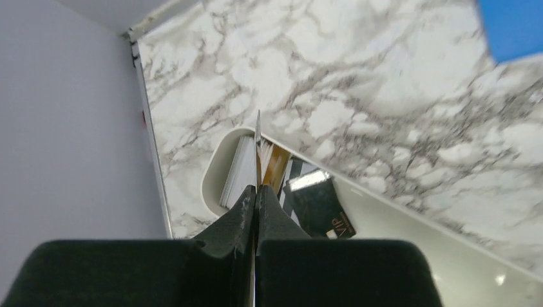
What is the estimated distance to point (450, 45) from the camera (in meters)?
0.299

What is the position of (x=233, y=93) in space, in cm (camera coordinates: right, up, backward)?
(-5.3, 8.5, -39.4)

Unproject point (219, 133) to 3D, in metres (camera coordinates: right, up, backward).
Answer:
(-0.074, 0.028, -0.396)

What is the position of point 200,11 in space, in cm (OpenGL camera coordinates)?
(-11.0, 22.0, -43.1)

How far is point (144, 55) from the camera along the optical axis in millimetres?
465

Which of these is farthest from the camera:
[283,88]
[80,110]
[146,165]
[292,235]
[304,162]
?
[146,165]

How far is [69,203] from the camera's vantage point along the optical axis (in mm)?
338

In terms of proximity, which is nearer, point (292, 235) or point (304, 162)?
point (292, 235)

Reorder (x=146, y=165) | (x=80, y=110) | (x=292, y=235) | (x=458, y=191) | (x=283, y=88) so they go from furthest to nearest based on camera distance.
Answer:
1. (x=146, y=165)
2. (x=80, y=110)
3. (x=283, y=88)
4. (x=458, y=191)
5. (x=292, y=235)

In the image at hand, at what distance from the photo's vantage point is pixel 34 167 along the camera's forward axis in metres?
0.317

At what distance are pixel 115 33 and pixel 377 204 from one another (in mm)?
515

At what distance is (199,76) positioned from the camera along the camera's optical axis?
0.419 metres

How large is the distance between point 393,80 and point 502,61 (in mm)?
103

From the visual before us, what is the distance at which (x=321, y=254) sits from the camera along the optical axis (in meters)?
0.033

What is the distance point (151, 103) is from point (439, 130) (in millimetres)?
407

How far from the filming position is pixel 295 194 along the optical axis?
334 millimetres

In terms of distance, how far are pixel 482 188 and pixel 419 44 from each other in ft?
0.554

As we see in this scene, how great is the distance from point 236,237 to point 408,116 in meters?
0.287

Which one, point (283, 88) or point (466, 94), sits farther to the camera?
point (283, 88)

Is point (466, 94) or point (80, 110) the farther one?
point (80, 110)

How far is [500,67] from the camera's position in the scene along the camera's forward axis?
11.02 inches

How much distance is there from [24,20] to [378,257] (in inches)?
19.76

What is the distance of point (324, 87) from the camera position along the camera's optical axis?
34.6 centimetres
